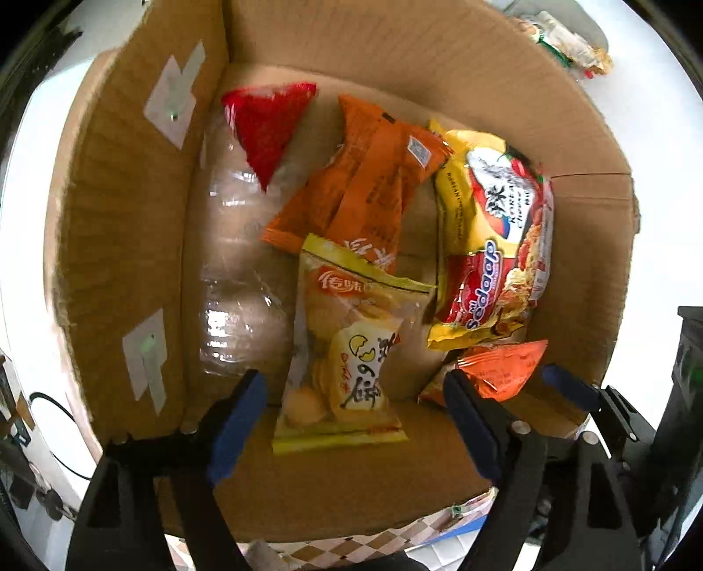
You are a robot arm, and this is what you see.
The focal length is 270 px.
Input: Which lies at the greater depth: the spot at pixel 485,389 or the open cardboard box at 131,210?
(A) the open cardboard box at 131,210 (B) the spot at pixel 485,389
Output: B
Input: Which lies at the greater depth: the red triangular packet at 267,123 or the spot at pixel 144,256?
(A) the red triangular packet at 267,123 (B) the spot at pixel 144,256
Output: A
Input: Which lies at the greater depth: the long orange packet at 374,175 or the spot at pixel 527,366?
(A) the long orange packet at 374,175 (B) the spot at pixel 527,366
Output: B
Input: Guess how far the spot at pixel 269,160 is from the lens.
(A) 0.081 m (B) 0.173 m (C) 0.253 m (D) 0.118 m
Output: D
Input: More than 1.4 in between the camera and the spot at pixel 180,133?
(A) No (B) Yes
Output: B
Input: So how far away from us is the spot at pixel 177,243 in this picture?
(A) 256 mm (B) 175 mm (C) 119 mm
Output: C
